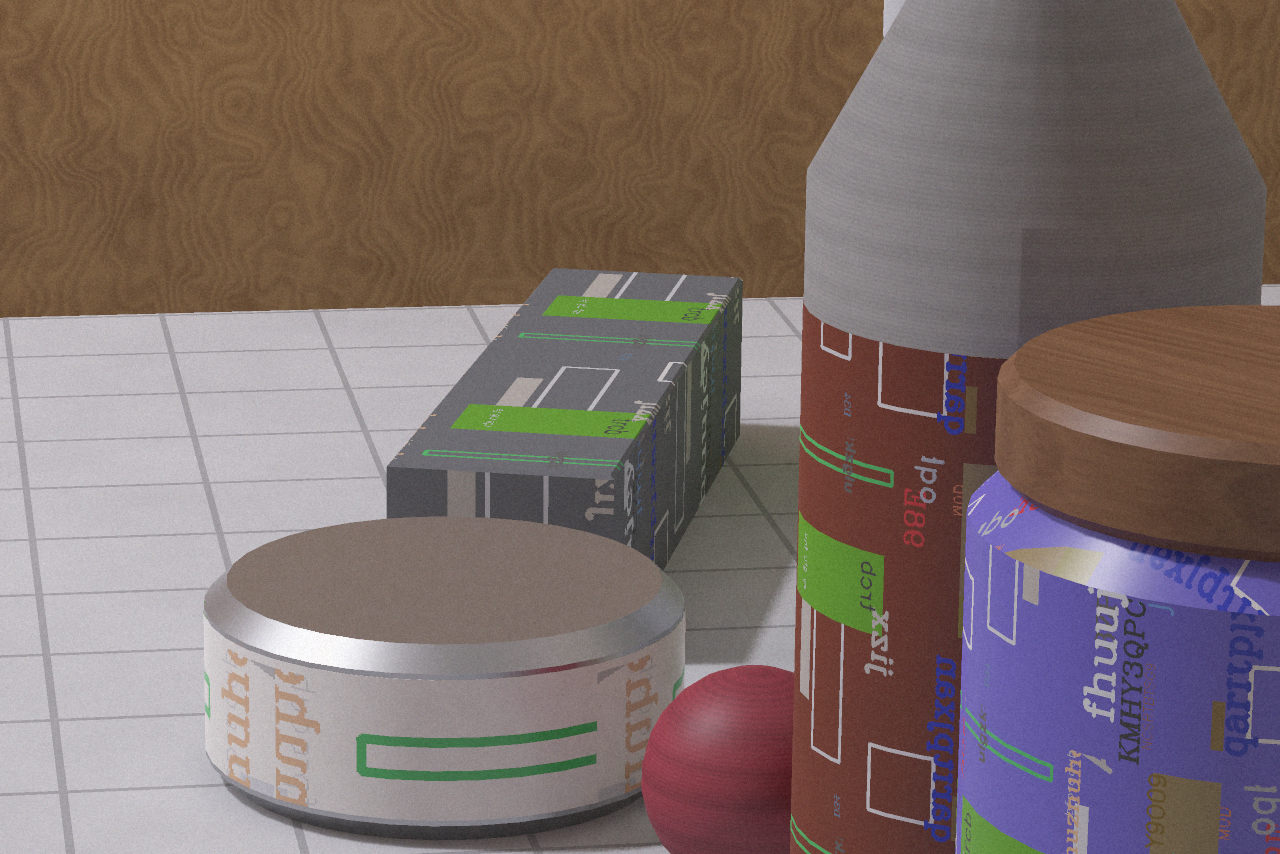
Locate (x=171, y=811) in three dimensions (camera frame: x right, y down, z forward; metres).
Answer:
(-0.081, 0.067, 0.762)

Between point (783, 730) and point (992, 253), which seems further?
point (783, 730)

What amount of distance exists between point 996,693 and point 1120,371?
4.4 cm

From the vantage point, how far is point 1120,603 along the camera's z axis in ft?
1.776

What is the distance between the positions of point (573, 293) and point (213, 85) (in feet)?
0.921

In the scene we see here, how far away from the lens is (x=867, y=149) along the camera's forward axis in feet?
2.051

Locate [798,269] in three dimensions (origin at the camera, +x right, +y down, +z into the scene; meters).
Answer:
(0.046, -0.045, 1.271)

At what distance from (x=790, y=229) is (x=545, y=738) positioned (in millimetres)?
537

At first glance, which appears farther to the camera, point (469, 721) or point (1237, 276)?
point (469, 721)

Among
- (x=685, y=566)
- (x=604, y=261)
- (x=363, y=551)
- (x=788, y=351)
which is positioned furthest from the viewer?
(x=604, y=261)

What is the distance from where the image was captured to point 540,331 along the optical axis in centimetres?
94.3

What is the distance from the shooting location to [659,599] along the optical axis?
2.524 ft

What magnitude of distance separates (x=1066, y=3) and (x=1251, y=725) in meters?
0.126

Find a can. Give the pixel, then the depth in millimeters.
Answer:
(440,675), 738 millimeters

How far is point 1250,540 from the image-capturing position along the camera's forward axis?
53.5 centimetres

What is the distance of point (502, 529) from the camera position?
807 millimetres

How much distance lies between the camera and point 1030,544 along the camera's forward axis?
0.555m

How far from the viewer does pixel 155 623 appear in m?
0.865
